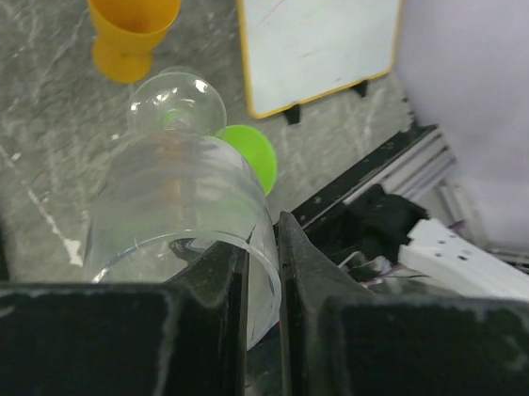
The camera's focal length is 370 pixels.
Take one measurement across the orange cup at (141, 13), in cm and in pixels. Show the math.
Physical size: about 8.0 cm
Edges: (91, 19), (178, 10)
Size in the image = sqrt((178 - 91)^2 + (19 - 10)^2) = 87 px
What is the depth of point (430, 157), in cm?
71.7
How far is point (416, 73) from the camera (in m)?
0.699
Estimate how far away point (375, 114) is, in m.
0.666
